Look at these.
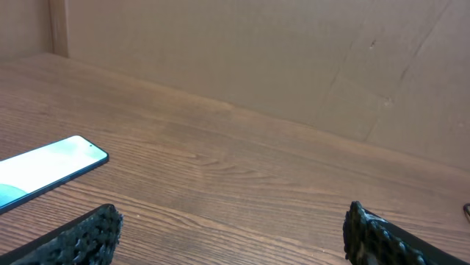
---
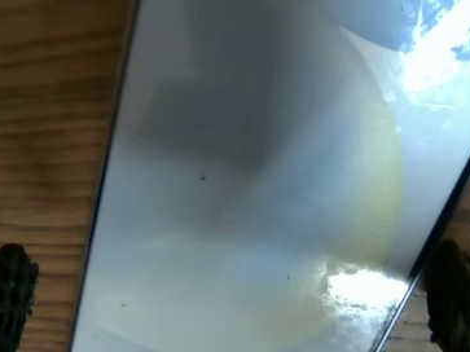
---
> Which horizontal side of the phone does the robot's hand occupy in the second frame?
left
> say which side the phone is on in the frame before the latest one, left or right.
left
